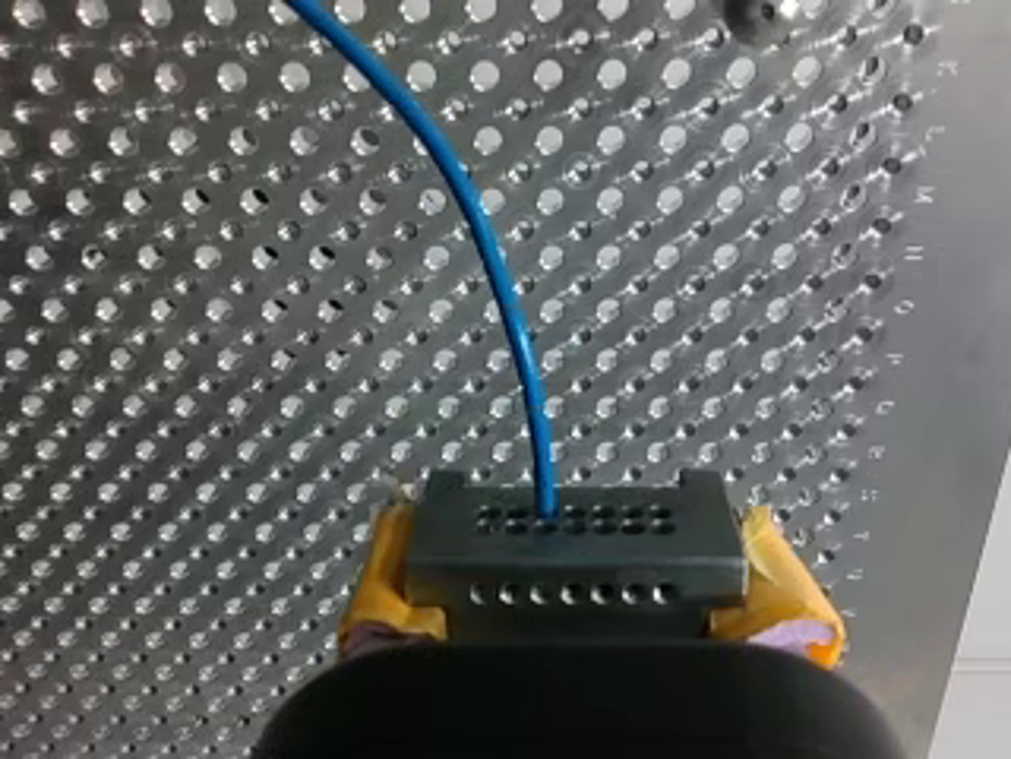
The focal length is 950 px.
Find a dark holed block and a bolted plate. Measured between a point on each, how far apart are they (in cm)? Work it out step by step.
Dark holed block: at (620, 570), depth ~ 11.5 cm
Bolted plate: at (197, 355), depth ~ 35.4 cm
Offset in the image plane ~ 14.6 cm
Depth offset = 35.4 - 11.5 = 23.9 cm
Distance = sqrt(offset in the image plane**2 + depth offset**2) = sqrt(14.6**2 + 23.9**2) = 28.0 cm
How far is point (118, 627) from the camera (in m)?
0.42
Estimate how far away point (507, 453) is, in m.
0.37
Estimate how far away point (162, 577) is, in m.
0.41
